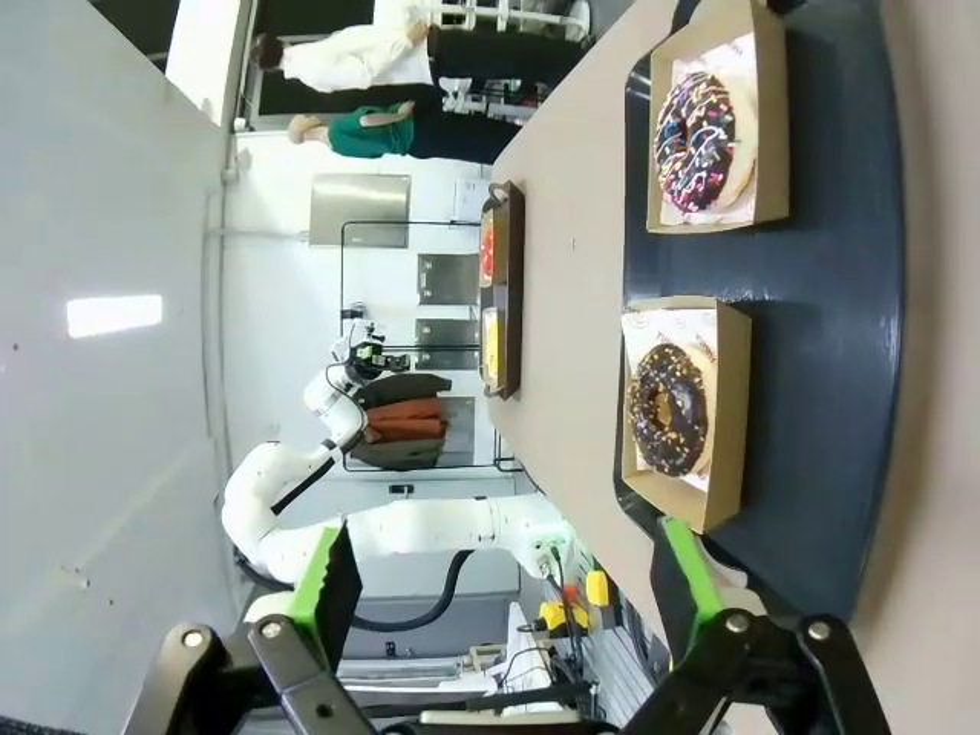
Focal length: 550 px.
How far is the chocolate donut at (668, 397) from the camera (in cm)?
38.3
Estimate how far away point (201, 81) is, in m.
3.520
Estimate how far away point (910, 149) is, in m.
0.186
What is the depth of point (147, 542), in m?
2.743
